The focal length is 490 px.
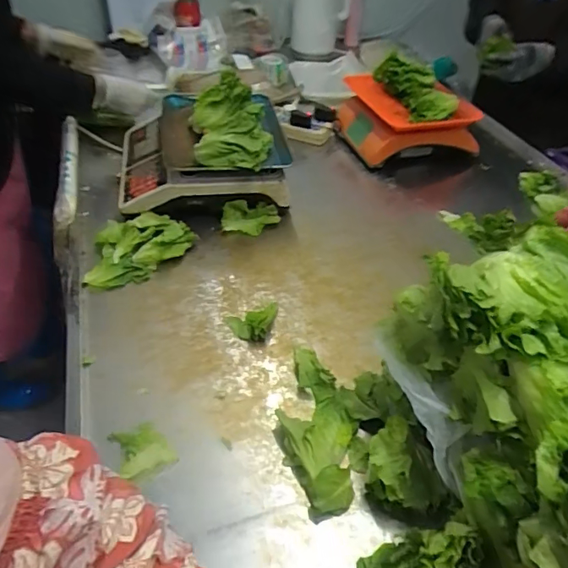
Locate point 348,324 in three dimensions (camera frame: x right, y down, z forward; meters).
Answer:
(0.098, 0.061, 0.744)

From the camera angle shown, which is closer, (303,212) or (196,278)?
(196,278)

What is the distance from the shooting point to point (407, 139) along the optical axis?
1042 millimetres

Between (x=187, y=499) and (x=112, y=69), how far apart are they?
101.0cm

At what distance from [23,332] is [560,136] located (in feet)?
4.937

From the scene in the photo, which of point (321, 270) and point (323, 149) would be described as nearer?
point (321, 270)

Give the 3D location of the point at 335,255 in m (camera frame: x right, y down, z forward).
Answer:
(0.093, -0.051, 0.891)

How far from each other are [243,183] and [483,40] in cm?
72.2

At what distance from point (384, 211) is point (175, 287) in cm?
46.6

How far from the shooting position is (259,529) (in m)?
0.525

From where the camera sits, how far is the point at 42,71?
36.24 inches

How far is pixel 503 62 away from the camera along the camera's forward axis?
1130mm

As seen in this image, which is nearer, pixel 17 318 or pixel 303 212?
pixel 303 212

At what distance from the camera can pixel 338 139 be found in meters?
1.146

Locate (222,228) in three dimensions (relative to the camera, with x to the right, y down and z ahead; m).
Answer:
(-0.113, -0.103, 0.908)

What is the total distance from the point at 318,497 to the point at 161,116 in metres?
0.829

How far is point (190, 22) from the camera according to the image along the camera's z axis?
1393mm

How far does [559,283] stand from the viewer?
0.494 meters

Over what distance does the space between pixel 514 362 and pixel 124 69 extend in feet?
3.708

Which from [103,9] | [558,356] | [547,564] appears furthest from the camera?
[103,9]

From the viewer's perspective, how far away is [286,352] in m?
0.696

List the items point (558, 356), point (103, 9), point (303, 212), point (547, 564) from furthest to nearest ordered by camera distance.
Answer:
point (103, 9) > point (303, 212) > point (558, 356) > point (547, 564)

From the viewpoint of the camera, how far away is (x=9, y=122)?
3.443 feet
